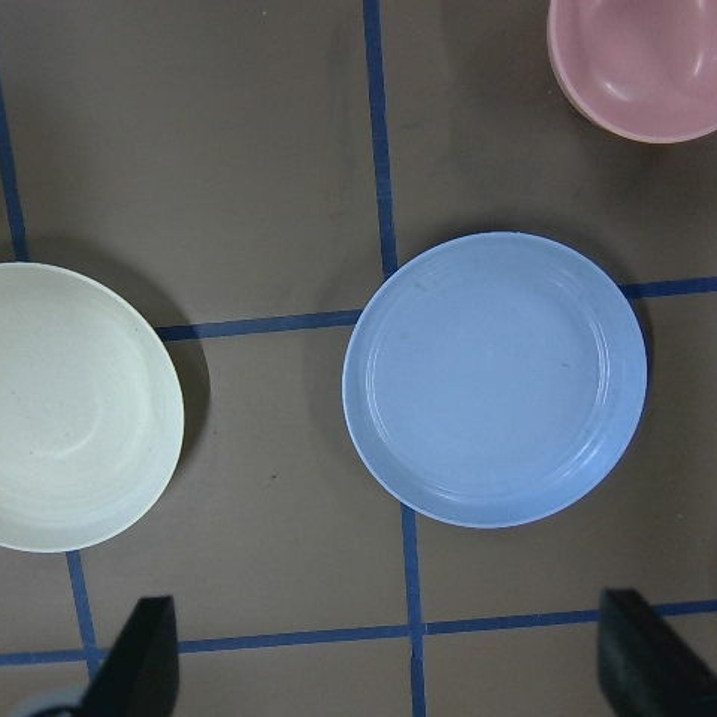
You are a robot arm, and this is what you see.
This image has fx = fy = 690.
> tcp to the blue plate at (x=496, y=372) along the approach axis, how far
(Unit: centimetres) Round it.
Approx. 32 centimetres.
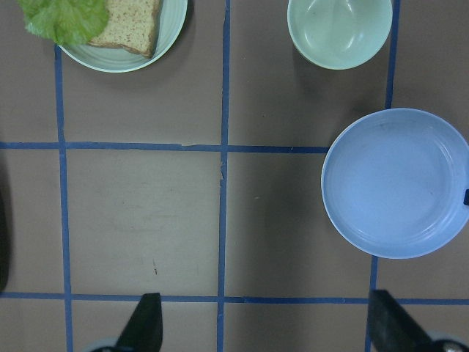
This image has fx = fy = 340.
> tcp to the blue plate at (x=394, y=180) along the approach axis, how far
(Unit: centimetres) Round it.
Approx. 36 centimetres.
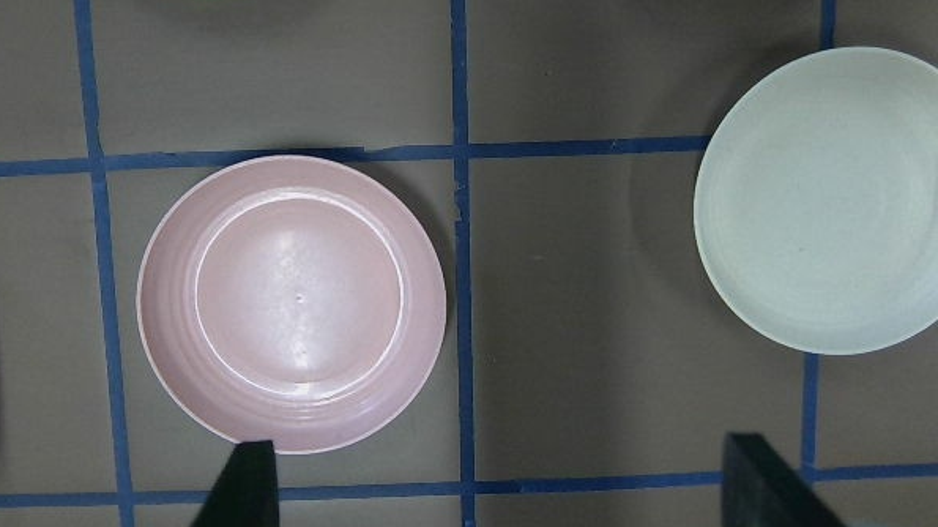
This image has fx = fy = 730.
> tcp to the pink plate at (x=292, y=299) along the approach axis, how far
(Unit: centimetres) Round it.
Approx. 34 centimetres.
